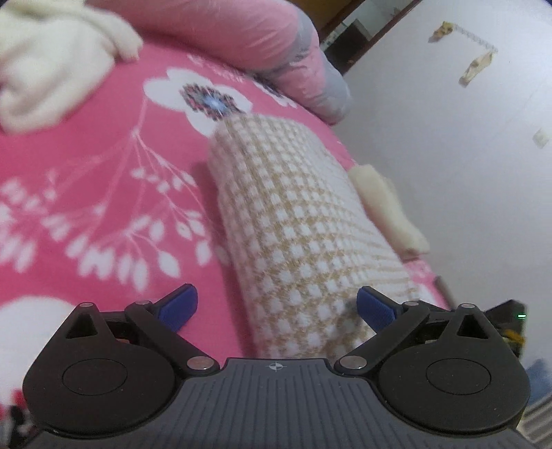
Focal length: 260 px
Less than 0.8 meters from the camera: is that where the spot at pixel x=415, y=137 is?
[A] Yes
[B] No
B
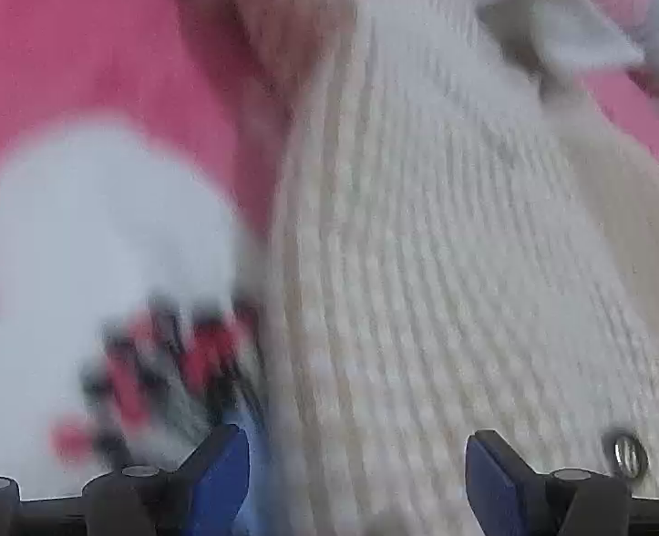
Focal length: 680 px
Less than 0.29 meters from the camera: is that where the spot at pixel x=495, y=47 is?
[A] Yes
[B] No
B
